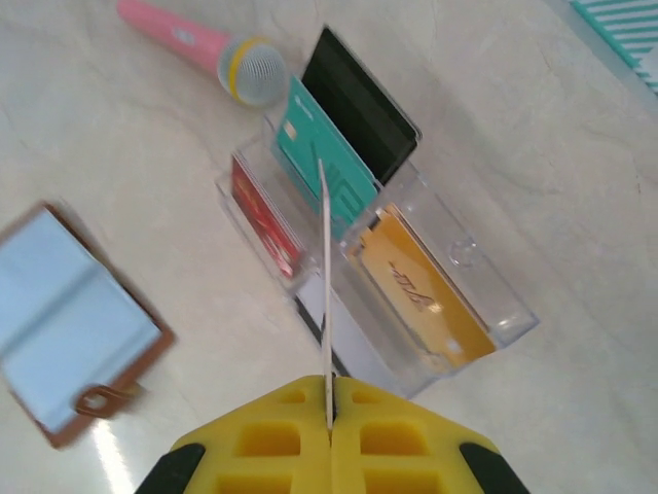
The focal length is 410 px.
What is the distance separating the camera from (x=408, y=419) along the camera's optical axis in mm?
70

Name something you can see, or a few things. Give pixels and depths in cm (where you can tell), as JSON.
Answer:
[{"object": "orange card", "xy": [423, 289], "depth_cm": 21.6}, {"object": "teal card", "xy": [329, 165], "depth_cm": 24.9}, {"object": "black card", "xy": [365, 103], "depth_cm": 22.3}, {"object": "clear box", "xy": [484, 309]}, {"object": "red card", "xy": [265, 222], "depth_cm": 28.4}, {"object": "thin card", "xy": [327, 278]}]

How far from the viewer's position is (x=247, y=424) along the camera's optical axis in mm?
69

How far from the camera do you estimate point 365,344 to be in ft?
0.798

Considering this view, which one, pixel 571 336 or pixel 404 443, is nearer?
pixel 404 443

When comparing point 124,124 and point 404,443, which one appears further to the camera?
point 124,124

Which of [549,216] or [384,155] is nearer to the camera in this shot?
[384,155]

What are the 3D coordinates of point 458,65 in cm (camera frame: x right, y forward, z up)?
(12.2, 36.5, 16.6)

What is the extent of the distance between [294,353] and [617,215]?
279mm

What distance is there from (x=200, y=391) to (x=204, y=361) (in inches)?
0.81

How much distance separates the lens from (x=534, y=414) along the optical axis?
0.281m

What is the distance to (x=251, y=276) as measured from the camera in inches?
12.21

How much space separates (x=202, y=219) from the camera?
1.062 feet

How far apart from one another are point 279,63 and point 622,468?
383mm

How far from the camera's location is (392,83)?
14.15 inches

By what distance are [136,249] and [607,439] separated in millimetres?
370

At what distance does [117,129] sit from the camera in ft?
1.141

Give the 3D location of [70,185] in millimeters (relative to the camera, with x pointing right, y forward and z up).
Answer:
(-211, 333, 52)
